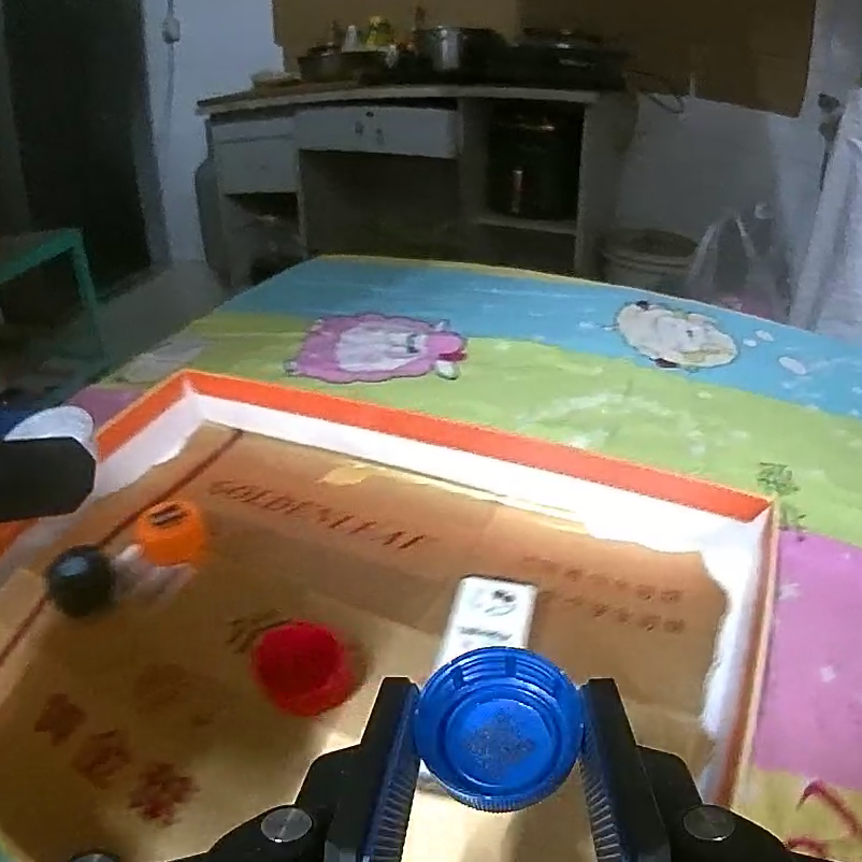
Input: Printed on a clear overhead transparency and flipped over, which side of the red cap at column 299, row 666 would the black cap at column 82, row 580 show up on, right or left?
A: right B: left
Output: A
Input: If the left and right halves of the photo were swapped, would the orange cap at column 170, row 534 end up in the left half?
A: yes B: no
Output: B
Input: An arrow drawn on the photo from the orange cap at column 170, row 534 to the blue bottle cap at column 498, row 742 points which way horizontally, left or right?
A: left B: right
Output: B
Input: If a divider were set up midway between the black cap at column 82, row 580 and the blue bottle cap at column 498, row 742, which compartment would the black cap at column 82, row 580 end up in, from the camera's view: right or left?
A: left B: right
Output: A
